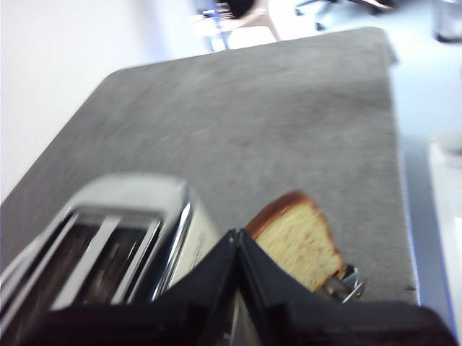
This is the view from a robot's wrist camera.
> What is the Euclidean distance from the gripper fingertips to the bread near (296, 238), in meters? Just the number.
0.207
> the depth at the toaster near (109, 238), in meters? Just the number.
0.290
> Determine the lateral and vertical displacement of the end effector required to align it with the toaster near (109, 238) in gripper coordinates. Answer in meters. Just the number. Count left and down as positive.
[+0.112, +0.084]
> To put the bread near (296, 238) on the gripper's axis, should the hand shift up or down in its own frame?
down
